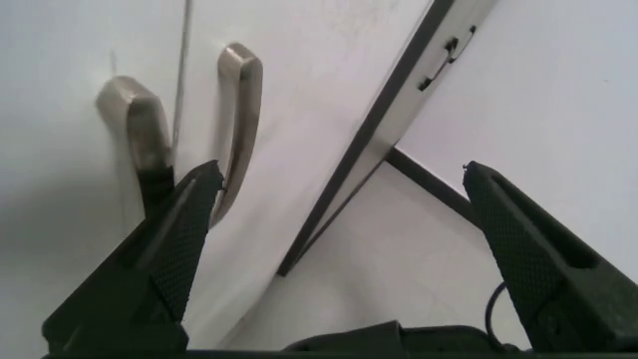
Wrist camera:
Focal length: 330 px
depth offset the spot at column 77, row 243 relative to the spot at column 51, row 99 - 36 mm
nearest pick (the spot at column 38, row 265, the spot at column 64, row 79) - the spot at column 64, row 79
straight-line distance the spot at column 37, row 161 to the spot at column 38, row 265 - 45 mm
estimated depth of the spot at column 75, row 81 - 94 mm
